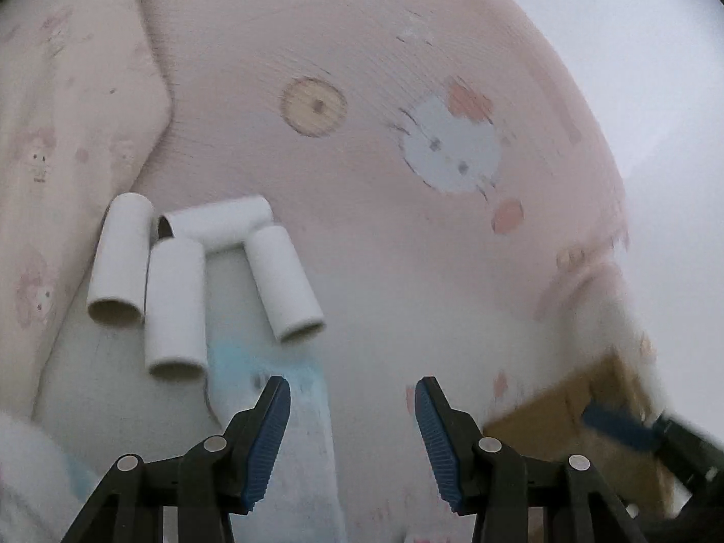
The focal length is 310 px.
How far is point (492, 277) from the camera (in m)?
0.47
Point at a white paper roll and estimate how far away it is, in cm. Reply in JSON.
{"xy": [291, 303], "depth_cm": 24.6}
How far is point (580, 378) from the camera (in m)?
0.27
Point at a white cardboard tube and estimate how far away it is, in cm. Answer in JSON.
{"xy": [220, 225], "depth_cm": 22.5}
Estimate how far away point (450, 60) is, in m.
0.26
